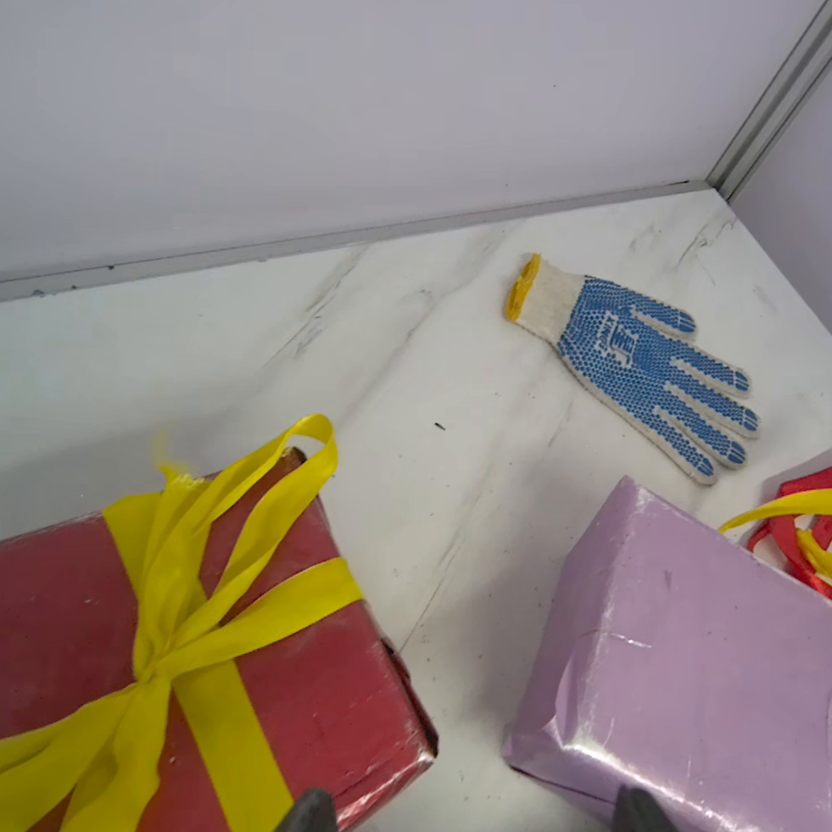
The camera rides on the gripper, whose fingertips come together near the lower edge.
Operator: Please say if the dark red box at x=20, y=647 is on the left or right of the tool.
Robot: left
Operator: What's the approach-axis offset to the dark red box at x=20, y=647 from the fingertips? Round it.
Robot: around 0.08 m
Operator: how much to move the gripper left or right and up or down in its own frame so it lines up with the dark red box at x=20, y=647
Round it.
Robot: 0.15 m left, then 0.03 m down
